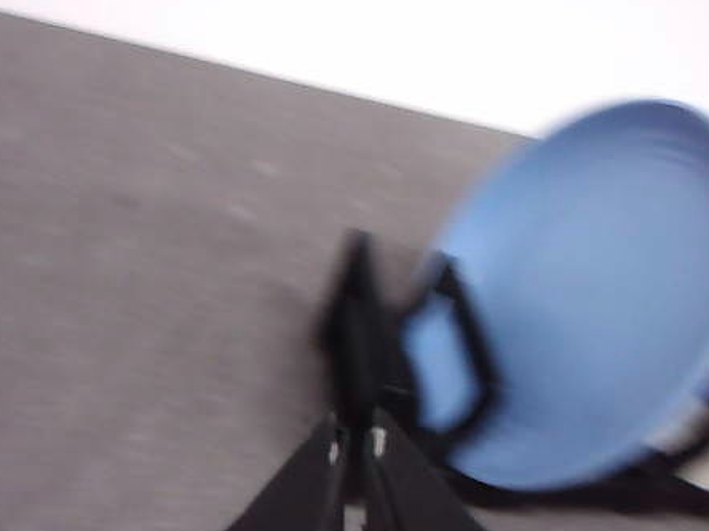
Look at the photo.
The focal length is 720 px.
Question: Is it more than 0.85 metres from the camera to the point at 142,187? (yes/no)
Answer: No.

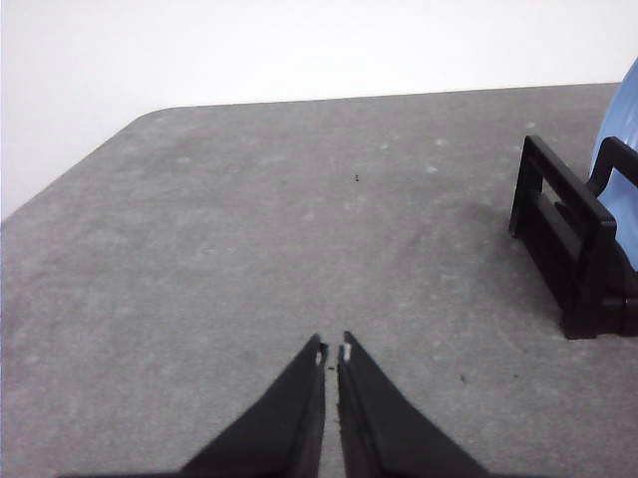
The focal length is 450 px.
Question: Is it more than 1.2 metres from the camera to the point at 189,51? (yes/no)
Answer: No.

